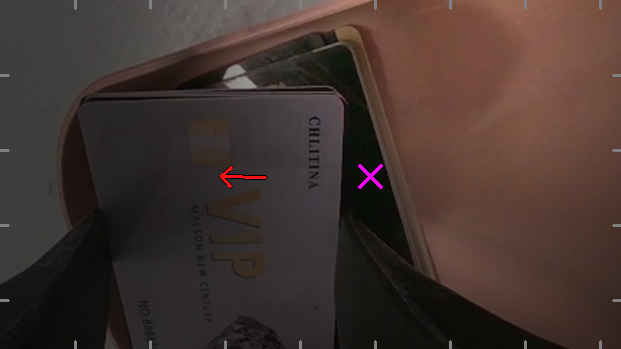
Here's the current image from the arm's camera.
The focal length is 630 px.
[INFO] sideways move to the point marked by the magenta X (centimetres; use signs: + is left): -3.6
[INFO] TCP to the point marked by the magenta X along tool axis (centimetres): 1.3
